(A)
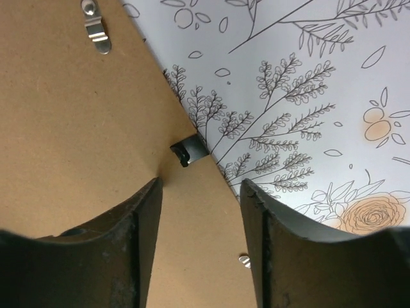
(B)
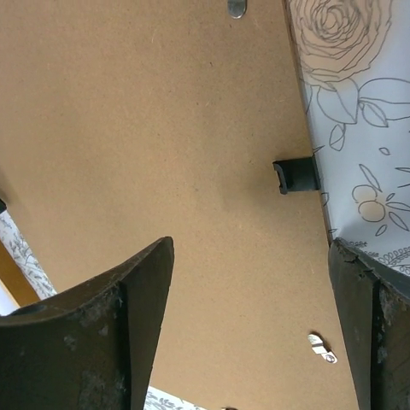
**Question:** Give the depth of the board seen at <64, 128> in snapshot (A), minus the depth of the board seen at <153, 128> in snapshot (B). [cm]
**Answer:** -3

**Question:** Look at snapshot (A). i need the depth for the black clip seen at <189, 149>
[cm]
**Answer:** 14

